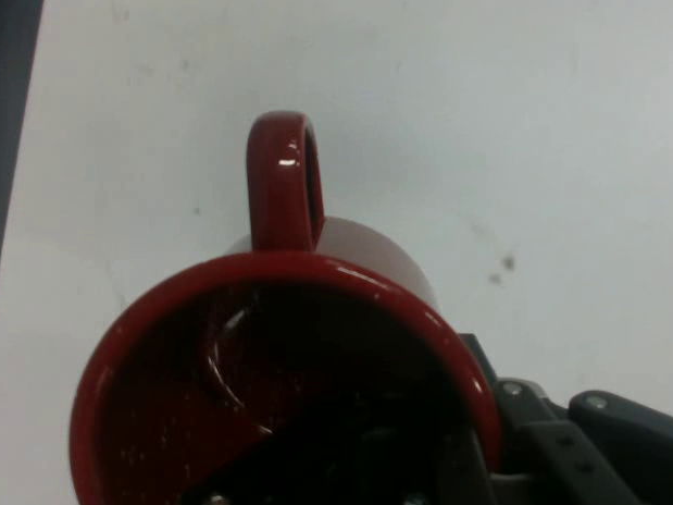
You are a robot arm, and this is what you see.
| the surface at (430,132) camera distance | 37cm |
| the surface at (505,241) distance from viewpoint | 35cm |
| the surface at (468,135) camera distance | 36cm |
